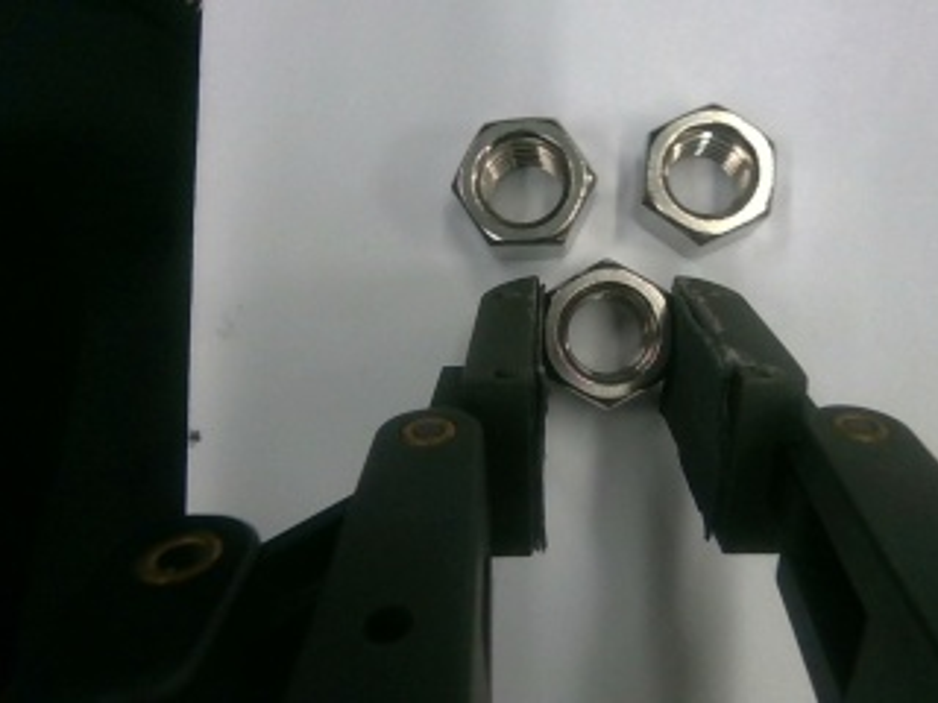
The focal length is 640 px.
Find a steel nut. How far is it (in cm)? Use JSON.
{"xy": [526, 142], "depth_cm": 10.4}
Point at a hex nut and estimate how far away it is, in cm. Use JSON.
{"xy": [710, 136], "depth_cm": 10.4}
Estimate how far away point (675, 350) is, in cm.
9.3
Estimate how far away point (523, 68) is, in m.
0.11
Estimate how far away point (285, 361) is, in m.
0.11
